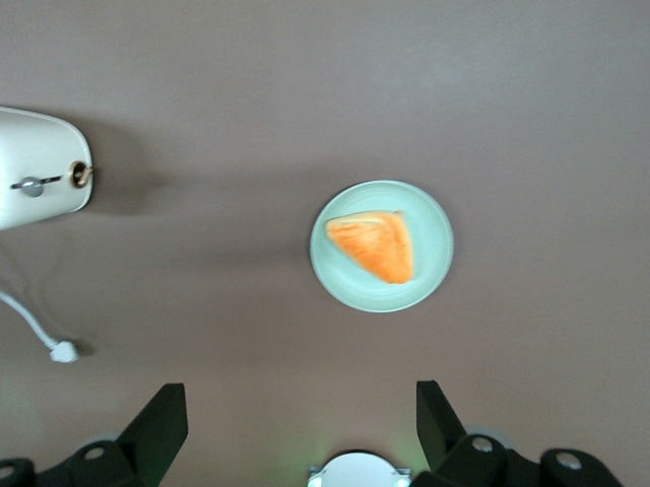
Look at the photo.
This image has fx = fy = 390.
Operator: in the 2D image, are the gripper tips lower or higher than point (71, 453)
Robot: higher
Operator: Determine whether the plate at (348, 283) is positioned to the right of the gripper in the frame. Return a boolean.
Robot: true
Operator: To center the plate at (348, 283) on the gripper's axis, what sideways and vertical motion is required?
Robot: 0.036 m right and 0.062 m down
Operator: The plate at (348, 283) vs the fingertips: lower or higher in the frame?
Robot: higher
